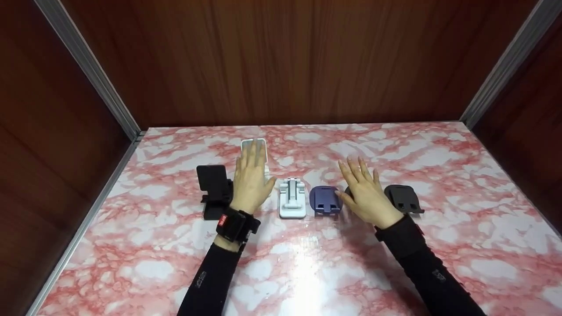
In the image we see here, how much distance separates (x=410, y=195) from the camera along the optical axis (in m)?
0.583

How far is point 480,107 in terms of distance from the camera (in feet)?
2.499

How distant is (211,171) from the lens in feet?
1.791

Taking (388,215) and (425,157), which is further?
(425,157)

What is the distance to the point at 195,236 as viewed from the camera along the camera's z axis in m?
0.552

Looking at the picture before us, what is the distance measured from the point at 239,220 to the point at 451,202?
53.8 centimetres

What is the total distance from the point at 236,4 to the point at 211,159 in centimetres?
42.4

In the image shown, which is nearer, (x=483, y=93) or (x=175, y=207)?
(x=175, y=207)

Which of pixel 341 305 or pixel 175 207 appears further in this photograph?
pixel 175 207

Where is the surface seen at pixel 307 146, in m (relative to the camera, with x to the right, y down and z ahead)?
(0.098, -0.043, 0.739)

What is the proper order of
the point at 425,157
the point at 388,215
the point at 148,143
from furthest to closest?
1. the point at 148,143
2. the point at 425,157
3. the point at 388,215

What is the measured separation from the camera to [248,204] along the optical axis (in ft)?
1.421

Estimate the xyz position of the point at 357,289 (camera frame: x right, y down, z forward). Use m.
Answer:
(0.161, 0.259, 0.461)

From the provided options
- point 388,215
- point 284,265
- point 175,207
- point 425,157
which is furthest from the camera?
point 425,157

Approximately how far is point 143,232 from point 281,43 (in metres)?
0.607

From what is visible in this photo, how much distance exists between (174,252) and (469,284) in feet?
2.043

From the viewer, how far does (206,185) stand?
1.833 ft

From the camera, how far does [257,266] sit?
0.501 m

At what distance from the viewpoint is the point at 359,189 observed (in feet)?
1.518

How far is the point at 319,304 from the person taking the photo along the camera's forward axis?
0.448m

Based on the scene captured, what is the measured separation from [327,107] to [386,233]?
0.491m

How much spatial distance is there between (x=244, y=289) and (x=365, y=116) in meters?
0.655

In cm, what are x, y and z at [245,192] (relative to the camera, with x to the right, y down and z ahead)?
(-6.0, 6.4, 44.9)
